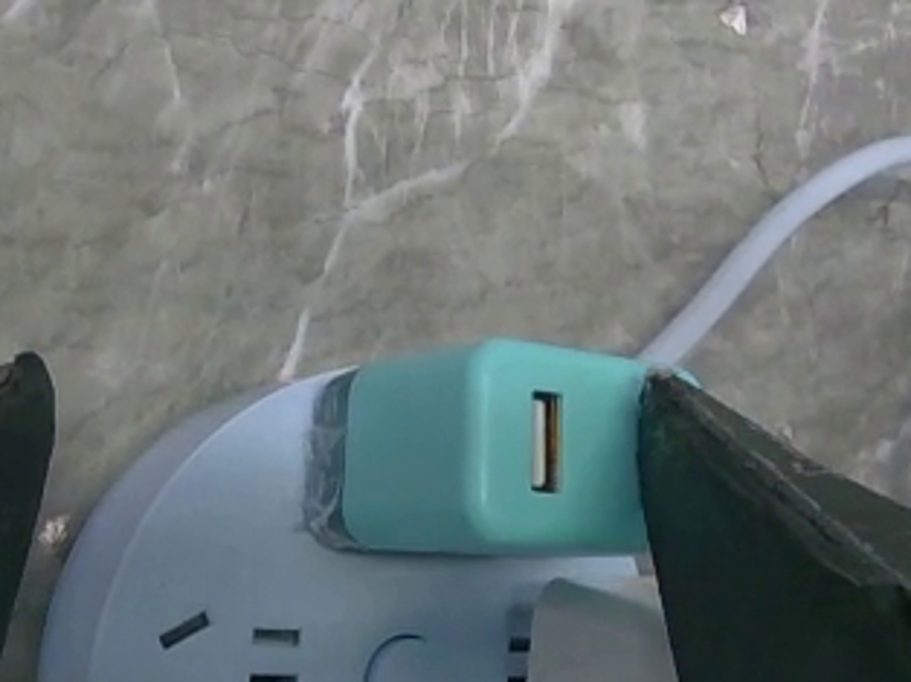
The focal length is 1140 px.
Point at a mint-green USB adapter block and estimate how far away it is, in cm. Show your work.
Position in the image: (491, 445)
Edges: (493, 341), (493, 552)
Span in pixels = 552 − 341 = 211 px
Physical span ≈ 2.6 cm
Distance = focal length × physical span / span in pixels = 1140 × 2.6 / 211 = 14.0 cm
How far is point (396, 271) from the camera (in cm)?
22.3
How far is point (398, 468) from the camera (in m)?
0.152
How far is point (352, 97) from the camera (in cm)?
22.6
